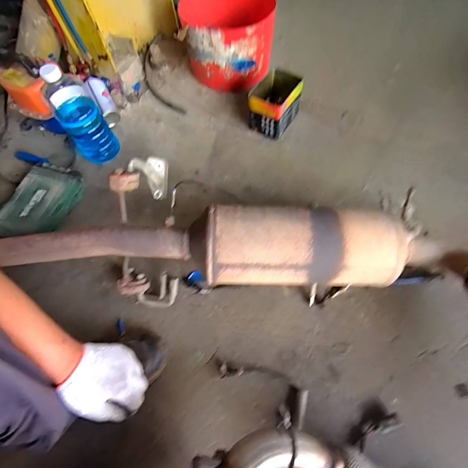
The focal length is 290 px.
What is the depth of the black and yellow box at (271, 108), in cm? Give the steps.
Edges: (275, 68), (275, 140)
True size ≈ 19.6 cm
Size in the image = 140 − 68 = 72 px
Depth = focal length × true size / size in the image = 290 × 19.6 / 72 = 78.9 cm
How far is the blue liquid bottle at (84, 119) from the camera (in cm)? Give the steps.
Edges: (41, 65), (112, 159)
True size ≈ 28.8 cm
Size in the image = √((112 − 41)² + (159 − 65)²) = 118 px
Depth = focal length × true size / size in the image = 290 × 28.8 / 118 = 70.8 cm
